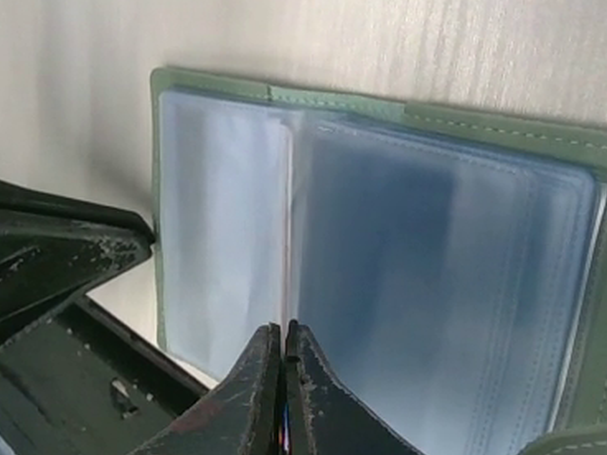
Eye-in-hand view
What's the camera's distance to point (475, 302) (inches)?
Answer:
About 5.6 inches from the camera.
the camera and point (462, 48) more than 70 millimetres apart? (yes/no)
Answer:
Yes
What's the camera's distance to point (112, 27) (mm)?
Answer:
Approximately 230 millimetres.
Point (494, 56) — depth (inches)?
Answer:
Around 5.4 inches.
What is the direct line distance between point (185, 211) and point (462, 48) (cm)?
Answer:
Somewhere around 10.6 centimetres.
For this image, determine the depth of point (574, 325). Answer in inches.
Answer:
Looks like 5.1 inches.
